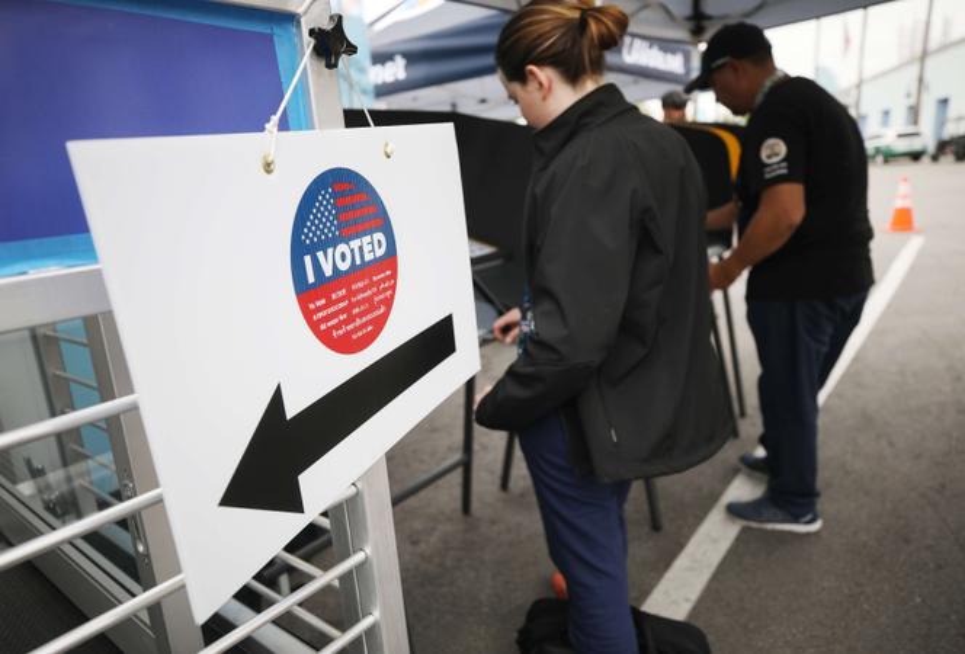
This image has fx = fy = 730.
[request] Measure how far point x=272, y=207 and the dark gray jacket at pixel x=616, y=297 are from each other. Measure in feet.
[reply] About 2.3 ft.
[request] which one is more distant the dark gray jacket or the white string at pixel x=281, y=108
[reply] The dark gray jacket.
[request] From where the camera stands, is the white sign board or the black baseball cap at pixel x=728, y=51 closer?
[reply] The white sign board.
